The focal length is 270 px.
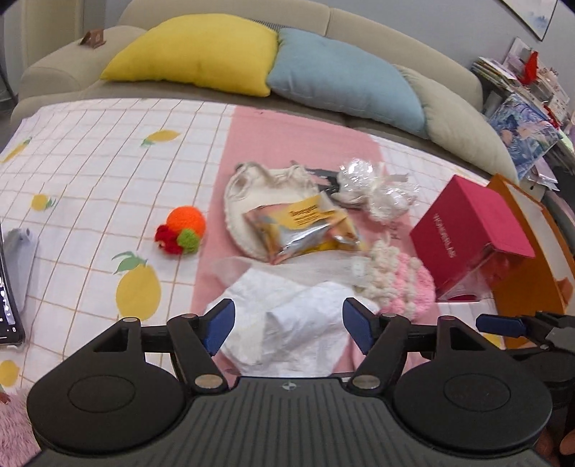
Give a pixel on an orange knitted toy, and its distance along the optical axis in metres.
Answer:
(183, 230), 0.230 metres

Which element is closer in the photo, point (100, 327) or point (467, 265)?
point (100, 327)

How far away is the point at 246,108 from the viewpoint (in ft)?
1.57

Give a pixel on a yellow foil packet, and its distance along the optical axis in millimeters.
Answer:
(306, 230), 249 millimeters

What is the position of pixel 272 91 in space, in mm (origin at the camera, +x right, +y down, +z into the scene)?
(-37, -324, 518)

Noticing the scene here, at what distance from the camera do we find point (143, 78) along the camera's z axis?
469 mm

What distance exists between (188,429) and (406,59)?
4.665 ft

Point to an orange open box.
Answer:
(528,263)

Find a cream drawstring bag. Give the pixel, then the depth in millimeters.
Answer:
[259,187], 325 millimeters

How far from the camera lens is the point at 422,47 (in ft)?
3.12

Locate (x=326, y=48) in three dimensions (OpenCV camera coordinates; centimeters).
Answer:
(10.0, -51.1, 57.3)

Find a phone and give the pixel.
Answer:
(7,305)

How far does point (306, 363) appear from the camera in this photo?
0.21 meters

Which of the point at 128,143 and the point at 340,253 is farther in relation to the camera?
the point at 128,143

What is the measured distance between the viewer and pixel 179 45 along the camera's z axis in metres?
0.45

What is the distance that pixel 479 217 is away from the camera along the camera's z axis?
9.14 inches

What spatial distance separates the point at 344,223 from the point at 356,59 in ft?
1.90

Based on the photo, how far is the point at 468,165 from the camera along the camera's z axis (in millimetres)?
620

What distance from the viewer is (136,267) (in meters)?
0.23

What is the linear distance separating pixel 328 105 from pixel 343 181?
30.8 centimetres

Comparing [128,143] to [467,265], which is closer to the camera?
[467,265]

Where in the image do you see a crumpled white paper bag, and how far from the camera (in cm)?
(288, 323), 18.4 cm

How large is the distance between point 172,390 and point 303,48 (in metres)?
0.71
